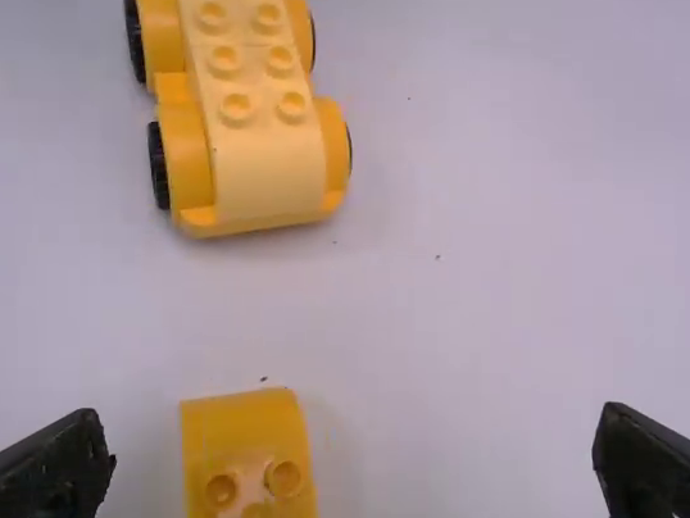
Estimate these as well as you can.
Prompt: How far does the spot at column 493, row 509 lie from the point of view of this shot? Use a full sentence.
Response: In camera coordinates, the spot at column 493, row 509 has a depth of 16.1cm.

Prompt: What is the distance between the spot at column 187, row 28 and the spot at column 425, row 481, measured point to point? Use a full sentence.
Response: Measured in 3D, the distance from the spot at column 187, row 28 to the spot at column 425, row 481 is 15.4cm.

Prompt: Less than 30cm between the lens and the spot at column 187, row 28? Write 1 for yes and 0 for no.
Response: 1

